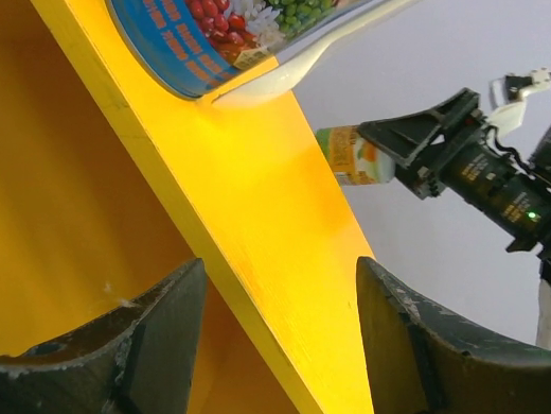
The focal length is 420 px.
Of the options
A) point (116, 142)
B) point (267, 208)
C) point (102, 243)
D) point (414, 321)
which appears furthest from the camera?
point (116, 142)

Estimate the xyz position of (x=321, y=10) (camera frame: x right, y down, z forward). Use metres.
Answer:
(0.017, -0.073, 0.153)

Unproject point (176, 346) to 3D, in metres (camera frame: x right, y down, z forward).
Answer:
(-0.026, 0.036, 0.106)

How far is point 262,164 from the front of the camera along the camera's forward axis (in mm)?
243

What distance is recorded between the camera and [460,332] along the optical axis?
80 mm

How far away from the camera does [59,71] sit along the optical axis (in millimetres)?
346

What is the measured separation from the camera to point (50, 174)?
30.3cm

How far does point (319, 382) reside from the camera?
0.20 m

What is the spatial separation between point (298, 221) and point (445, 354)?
0.20 meters

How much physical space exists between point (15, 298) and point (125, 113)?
0.544ft

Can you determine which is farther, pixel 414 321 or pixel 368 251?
pixel 368 251

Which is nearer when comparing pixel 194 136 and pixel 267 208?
pixel 194 136

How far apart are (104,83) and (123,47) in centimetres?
2.1

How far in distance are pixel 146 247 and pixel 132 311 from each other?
0.28m

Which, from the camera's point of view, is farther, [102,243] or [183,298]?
[102,243]

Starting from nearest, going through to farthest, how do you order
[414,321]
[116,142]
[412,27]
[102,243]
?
[414,321]
[102,243]
[116,142]
[412,27]

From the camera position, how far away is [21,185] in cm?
27.9

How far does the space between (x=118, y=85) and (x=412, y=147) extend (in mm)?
349

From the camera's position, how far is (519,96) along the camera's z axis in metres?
0.43

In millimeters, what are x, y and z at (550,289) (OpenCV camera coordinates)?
(283, 84, 413)

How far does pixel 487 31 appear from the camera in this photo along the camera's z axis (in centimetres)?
70.3

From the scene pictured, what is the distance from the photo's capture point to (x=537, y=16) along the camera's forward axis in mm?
672

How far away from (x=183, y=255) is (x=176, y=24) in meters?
0.28
